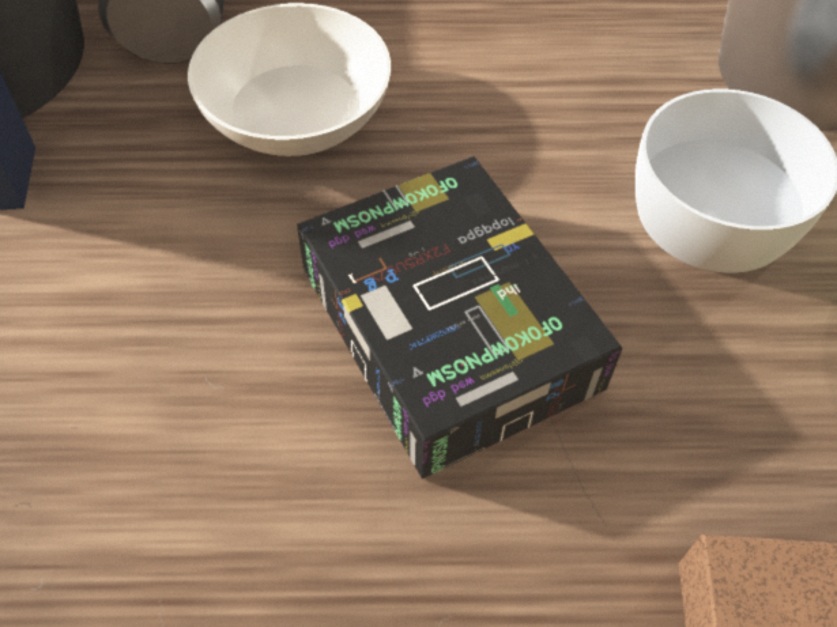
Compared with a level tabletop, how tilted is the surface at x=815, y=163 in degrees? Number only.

86

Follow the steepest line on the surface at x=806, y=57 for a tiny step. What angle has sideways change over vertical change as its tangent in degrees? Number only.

5

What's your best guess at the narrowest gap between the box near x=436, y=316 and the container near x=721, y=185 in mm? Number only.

51

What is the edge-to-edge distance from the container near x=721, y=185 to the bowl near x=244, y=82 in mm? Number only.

104

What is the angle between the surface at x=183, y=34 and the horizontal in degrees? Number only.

90

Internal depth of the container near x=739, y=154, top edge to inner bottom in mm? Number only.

25

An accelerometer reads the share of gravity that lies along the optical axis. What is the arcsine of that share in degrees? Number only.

56

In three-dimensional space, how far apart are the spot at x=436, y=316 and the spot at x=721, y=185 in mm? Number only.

144

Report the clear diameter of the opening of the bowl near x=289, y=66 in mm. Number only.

81

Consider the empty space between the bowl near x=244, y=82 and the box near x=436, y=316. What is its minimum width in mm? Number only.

36

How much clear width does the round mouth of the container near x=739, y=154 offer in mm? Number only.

70

